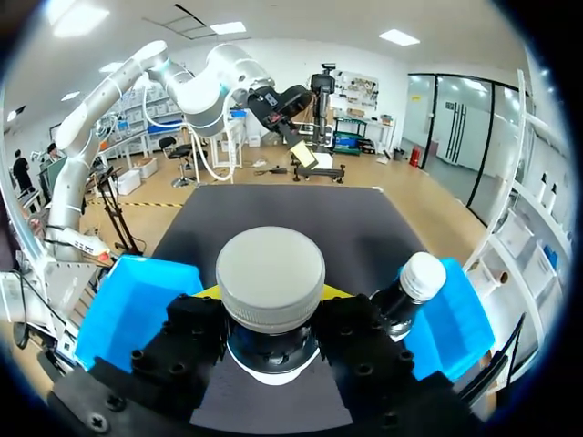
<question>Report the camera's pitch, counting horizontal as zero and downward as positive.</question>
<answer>36 deg.</answer>
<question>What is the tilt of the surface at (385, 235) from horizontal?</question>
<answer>0 deg.</answer>
